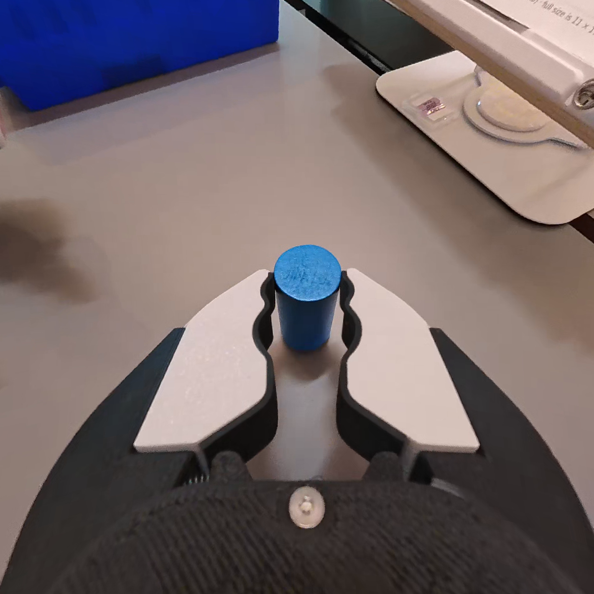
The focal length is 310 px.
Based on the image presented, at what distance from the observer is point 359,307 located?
0.337 feet

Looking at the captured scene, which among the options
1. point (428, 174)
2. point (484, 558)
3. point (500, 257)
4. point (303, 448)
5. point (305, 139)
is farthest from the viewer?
point (305, 139)

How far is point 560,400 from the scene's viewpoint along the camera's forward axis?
6.61 inches

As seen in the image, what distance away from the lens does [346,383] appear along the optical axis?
7.6 centimetres

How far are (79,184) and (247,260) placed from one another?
0.157m

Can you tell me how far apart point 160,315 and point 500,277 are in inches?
8.85

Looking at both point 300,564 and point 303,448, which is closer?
point 300,564

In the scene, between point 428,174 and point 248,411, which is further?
point 428,174

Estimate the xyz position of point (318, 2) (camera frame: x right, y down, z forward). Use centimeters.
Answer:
(2.8, -38.6, 39.6)

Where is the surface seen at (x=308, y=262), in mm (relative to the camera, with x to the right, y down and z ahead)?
(6, -15, 135)

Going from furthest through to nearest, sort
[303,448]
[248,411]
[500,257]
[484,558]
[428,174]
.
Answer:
[428,174] > [500,257] > [303,448] > [248,411] > [484,558]

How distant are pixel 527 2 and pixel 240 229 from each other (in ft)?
0.650

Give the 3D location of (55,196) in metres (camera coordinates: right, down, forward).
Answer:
(-0.187, -0.078, 0.245)

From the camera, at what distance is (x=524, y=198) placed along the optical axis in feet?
0.760

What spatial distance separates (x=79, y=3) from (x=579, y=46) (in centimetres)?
34.2

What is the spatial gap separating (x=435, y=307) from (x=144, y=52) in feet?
1.153

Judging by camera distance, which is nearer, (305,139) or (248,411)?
(248,411)

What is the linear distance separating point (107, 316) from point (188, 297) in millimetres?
50

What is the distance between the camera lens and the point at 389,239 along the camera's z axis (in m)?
0.221

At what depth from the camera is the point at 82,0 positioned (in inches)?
9.71

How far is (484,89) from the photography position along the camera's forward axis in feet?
0.944

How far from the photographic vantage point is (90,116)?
29.1cm

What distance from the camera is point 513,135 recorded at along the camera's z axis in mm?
258
